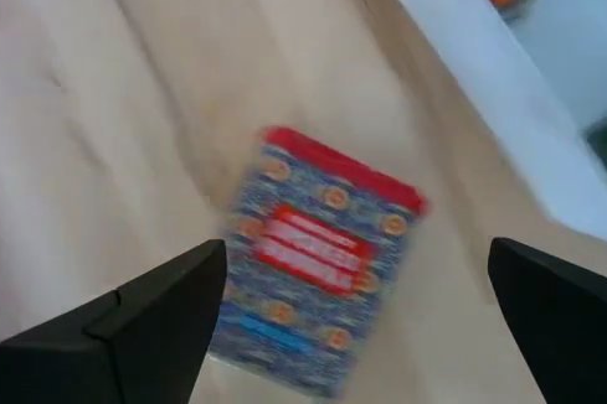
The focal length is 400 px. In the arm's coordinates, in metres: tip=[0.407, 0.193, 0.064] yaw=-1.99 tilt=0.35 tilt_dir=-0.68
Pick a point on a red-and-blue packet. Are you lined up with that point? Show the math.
Red-and-blue packet: at (318, 259)
Where the gripper would land: (344, 239)
Gap right in the picture ≈ -0.009 m
Gap up in the picture ≈ -0.007 m
Picture right, in the arm's axes = (cos(yaw), sin(yaw)) = (cos(-1.99), sin(-1.99)) = (-0.407, -0.913)
Picture up, in the arm's axes = (-sin(yaw), cos(yaw)) = (0.913, -0.407)
Move = gap right × picture right + gap up × picture up = -0.009 × (-0.407, -0.913) + (-0.007) × (0.913, -0.407) = (-0.003, 0.011) m
Goal = tip + move = (0.407, 0.193) + (-0.003, 0.011) = (0.404, 0.204) m
Length of the move = √((-0.003)² + 0.011²) = 0.011 m
Lined up (within 0.02 m)? 0.011 < 0.02, so yes
